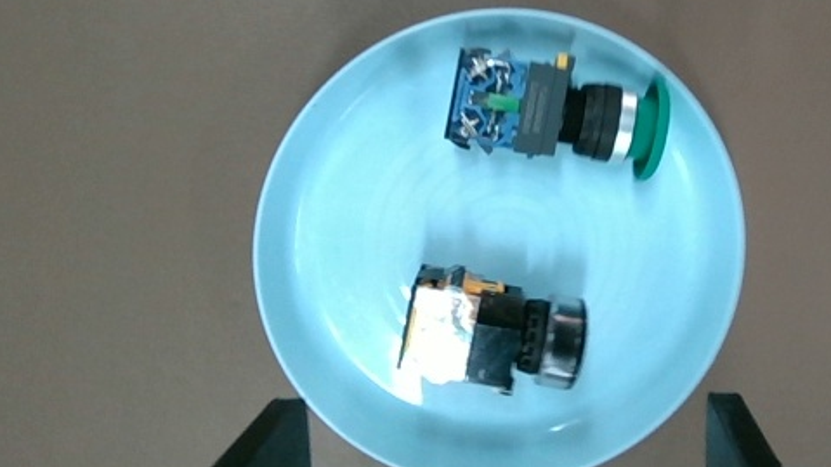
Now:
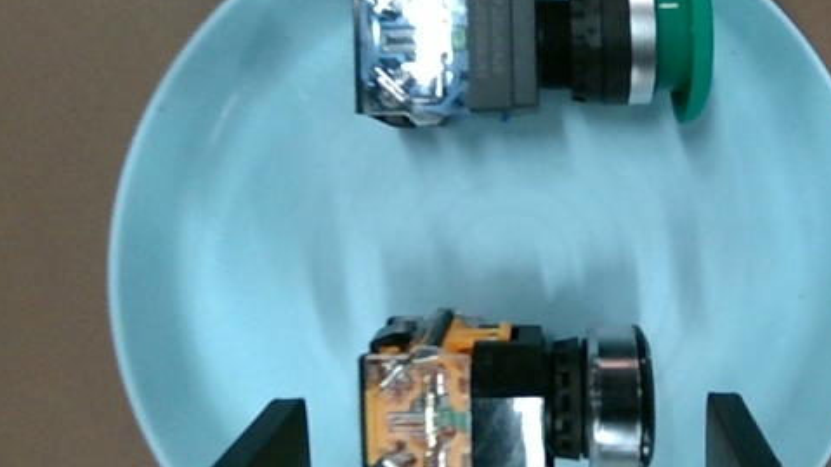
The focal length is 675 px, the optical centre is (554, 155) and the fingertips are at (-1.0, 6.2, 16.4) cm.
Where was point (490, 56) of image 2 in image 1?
[533, 120]
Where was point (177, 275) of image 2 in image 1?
[292, 211]
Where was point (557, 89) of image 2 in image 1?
[565, 143]
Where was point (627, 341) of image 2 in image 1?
[575, 306]
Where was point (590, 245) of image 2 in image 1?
[561, 242]
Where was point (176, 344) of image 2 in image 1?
[284, 257]
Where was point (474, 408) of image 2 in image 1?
[476, 330]
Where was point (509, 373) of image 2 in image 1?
[502, 313]
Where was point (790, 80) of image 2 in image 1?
[707, 164]
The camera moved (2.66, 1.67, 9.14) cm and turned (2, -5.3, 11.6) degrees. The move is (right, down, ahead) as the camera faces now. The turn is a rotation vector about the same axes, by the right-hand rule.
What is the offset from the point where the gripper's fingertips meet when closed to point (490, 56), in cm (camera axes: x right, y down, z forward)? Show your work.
In image 1: (533, 120)
Lens distortion: small
Corrected for the turn = (533, 120) rotated by (-2, 5.3, -11.6) degrees = (591, 142)
Shift in x = 591 − 490 = 101 px
Pixels from centre = 591 − 554 = 37 px
Depth = (focal length × move right − pixels from centre × move ahead) / shift = (675 × 2.66 − 37 × 9.14) / 101 = (1795.5 − 338.18) / 101 = 1457.32 / 101 = 14.4 cm
Right of the camera = (x − centre x) × depth / focal length = (490 − 554) × 14.4 / 675 = -1.4 cm
Down from the camera = (y − centre y) × depth / focal length = (56 − 155) × 14.4 / 675 = -2.1 cm
From the fingertips = (right, down, depth) − fingertips = (-1.4, -2.1, 14.4) − (-1.0, 6.2, 16.4) = (-0.4, -8.3, -2.0) cm
Between the fingers? no
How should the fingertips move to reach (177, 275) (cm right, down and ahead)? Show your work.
In image 1: (292, 211)
Lens distortion: small
Corrected for the turn = (292, 211) rotated by (-2, 5.3, -11.6) degrees = (378, 277)
Shift in x = 378 − 177 = 201 px
Pixels from centre = 378 − 554 = -176 px
Depth = (focal length × move right − pixels from centre × move ahead) / shift = (675 × 2.66 − (-176) × 9.14) / 201 = (1795.5 − (-1608.64)) / 201 = 3404.14 / 201 = 16.9 cm
Right of the camera = (x − centre x) × depth / focal length = (177 − 554) × 16.9 / 675 = -9.4 cm
Down from the camera = (y − centre y) × depth / focal length = (275 − 155) × 16.9 / 675 = 3.0 cm
From the fingertips = (right, down, depth) − fingertips = (-9.4, 3.0, 16.9) − (-1.0, 6.2, 16.4) = (-8.4, -3.2, 0.5) cm
Between the fingers? no
